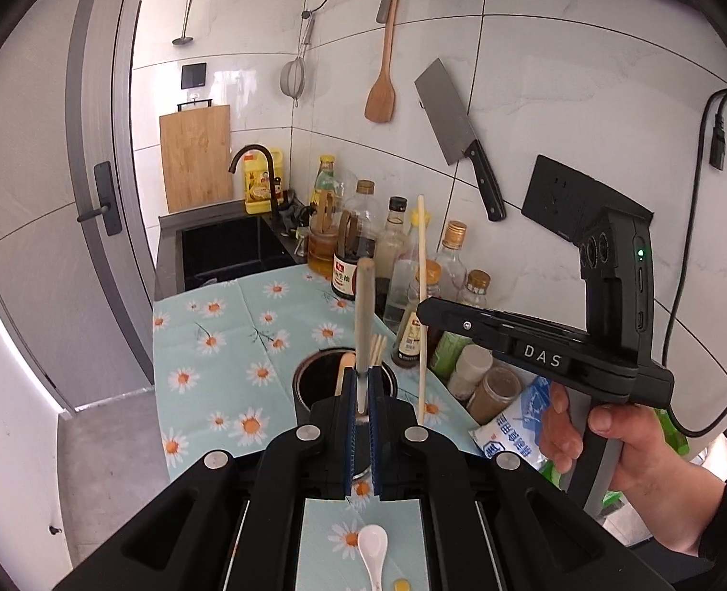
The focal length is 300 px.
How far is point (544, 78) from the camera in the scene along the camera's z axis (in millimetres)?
254

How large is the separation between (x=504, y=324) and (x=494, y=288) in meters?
0.319

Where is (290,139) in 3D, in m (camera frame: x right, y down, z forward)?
(-0.280, -0.600, 1.003)

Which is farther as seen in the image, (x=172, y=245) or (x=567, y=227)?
(x=172, y=245)

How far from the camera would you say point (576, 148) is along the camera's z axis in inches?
10.26

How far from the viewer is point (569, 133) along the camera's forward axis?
261mm

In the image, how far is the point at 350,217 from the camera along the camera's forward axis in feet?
1.863

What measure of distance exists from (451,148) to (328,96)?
49.8 cm

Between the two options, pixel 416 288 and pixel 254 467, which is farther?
pixel 416 288

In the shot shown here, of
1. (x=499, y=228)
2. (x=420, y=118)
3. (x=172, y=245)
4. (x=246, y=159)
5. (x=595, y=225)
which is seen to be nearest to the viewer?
(x=595, y=225)

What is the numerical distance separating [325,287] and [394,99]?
452 mm

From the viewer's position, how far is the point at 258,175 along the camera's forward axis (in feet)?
3.134

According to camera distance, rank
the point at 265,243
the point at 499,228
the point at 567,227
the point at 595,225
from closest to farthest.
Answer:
the point at 595,225
the point at 567,227
the point at 499,228
the point at 265,243

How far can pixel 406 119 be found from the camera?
0.499 metres

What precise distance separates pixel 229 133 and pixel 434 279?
0.899m

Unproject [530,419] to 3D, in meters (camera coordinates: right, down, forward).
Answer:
(0.240, 0.176, 0.349)

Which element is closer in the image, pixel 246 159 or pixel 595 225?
pixel 595 225

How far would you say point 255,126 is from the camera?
0.901m

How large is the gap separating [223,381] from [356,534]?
323mm

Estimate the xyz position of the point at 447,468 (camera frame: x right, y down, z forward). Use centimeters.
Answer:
(2.1, 4.4, 6.3)

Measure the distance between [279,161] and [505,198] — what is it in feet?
2.855

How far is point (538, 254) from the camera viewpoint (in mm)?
358

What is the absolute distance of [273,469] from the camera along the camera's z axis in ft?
0.206
